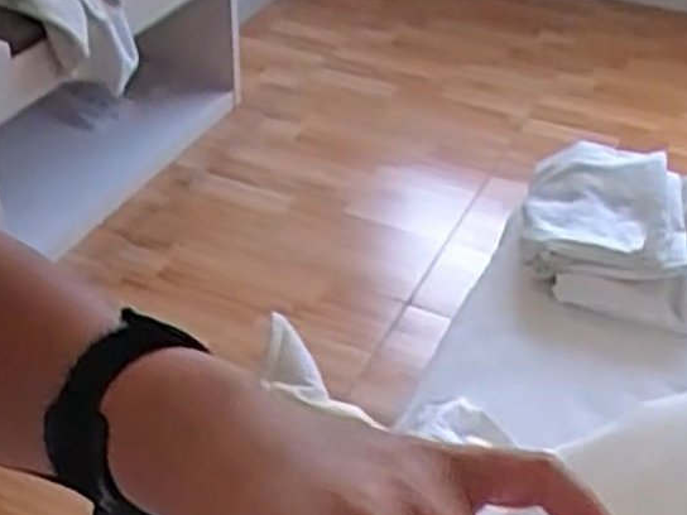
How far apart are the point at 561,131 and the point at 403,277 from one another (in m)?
0.55

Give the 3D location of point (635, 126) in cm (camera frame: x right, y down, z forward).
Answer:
(63.4, -28.3, 216.0)

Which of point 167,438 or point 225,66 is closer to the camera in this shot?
point 167,438

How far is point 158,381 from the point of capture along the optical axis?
1.073 ft

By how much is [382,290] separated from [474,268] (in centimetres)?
17.1

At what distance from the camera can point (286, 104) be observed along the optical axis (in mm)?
2033

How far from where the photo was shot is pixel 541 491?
27.2cm

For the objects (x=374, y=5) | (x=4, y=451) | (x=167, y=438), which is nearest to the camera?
(x=167, y=438)

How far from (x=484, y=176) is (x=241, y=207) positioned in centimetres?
52.8

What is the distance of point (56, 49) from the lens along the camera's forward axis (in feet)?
4.92

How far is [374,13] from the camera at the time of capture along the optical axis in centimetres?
210.2

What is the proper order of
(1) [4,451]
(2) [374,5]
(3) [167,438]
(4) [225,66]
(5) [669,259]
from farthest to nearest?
(2) [374,5]
(4) [225,66]
(5) [669,259]
(1) [4,451]
(3) [167,438]

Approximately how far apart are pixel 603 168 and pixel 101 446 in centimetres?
96.9

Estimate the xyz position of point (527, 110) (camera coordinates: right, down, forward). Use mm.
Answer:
(395, -316, 2142)

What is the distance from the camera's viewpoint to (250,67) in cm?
206.8

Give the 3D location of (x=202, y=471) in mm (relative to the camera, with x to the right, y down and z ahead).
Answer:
(-42, 64, 300)

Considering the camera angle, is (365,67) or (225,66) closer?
(225,66)

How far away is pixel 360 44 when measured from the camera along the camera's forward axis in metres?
2.14

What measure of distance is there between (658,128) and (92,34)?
126.0 centimetres

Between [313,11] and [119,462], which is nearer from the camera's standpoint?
[119,462]

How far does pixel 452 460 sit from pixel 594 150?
993mm

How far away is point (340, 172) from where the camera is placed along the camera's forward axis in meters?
1.90

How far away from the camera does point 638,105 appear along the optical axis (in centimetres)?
219.5
